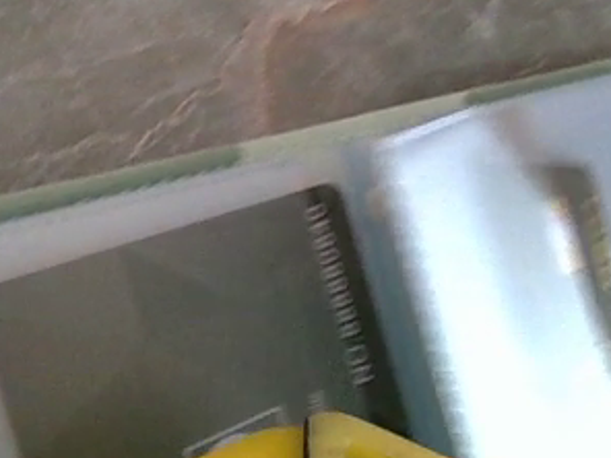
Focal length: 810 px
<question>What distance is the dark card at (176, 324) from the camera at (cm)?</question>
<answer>~11.1 cm</answer>
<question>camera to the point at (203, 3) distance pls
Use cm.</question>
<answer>~12.4 cm</answer>
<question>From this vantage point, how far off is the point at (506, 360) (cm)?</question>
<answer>~12.6 cm</answer>
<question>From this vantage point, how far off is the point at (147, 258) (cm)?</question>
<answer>~11.0 cm</answer>
